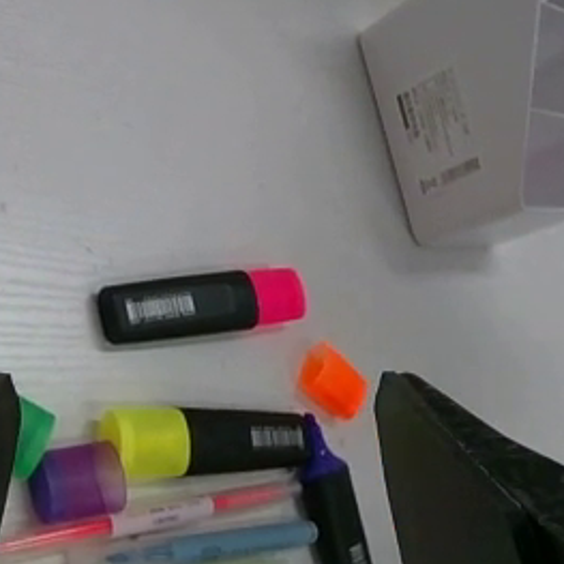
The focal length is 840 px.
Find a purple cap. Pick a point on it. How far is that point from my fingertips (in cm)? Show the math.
Where the fingertips would meet: pixel (193, 389), depth ≈ 14.9 cm
Purple cap: pixel (76, 481), depth ≈ 29.3 cm
Forward = object depth − fingertip depth = 29.3 − 14.9 = 14.4 cm
Right of the fingertips ≈ -4.7 cm
Down from the fingertips ≈ 4.8 cm
Distance = √(forward² + right² + down²) = √(14.4² + (-4.7)² + 4.8²) = 15.9 cm
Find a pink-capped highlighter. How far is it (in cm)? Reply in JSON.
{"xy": [196, 305], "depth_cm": 35.1}
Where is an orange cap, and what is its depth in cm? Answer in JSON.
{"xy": [329, 382], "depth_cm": 39.6}
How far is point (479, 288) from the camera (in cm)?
52.9
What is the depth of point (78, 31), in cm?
37.1
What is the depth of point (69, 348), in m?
0.32
